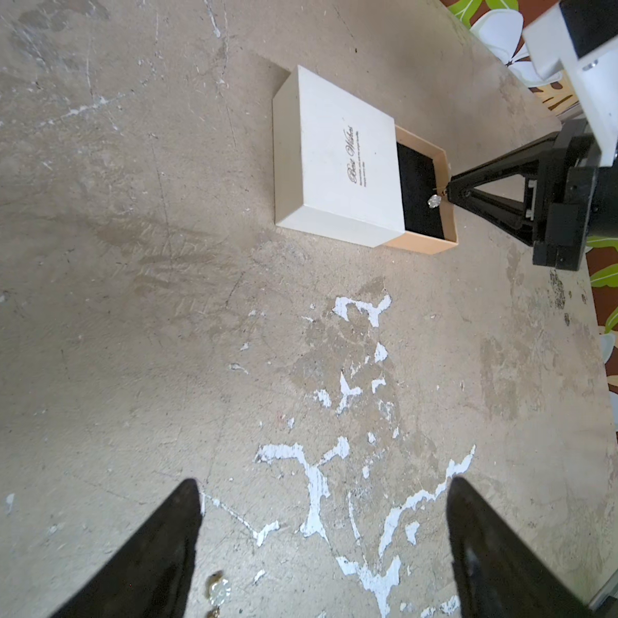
> Sideways and up-down adjustment to point the claw at the earring at x=434, y=200?
0.095 m right and 0.025 m up
> What's the forward offset of the earring at x=434, y=200 from the fingertips along the tool axis?
0.256 m
